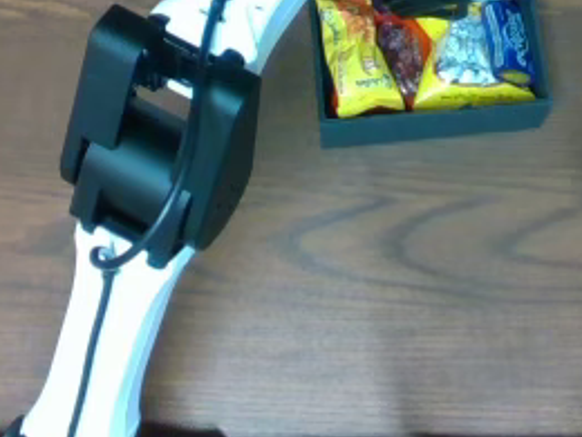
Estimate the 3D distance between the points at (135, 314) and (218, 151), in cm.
14.3
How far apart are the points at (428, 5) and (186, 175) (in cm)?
33.2
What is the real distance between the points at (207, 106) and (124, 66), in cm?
4.9
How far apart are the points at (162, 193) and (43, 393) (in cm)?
19.3
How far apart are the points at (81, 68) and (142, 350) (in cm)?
21.8
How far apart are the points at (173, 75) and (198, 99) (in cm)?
4.5
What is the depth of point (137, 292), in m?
0.595
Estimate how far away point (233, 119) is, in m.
0.519
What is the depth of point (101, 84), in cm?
53.8
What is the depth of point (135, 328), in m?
0.621
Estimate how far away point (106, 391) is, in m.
0.637
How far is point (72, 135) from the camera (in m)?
0.559
